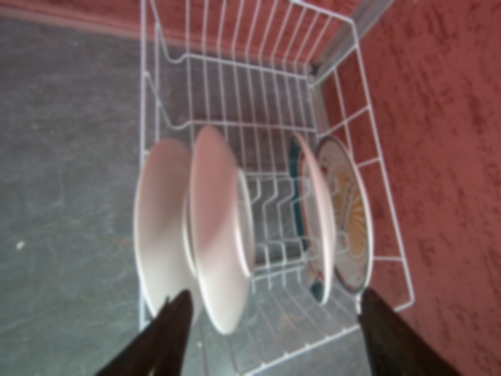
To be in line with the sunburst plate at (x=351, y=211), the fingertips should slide 4.2 inches to the right.
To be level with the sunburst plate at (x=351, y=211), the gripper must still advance 6.8 inches.
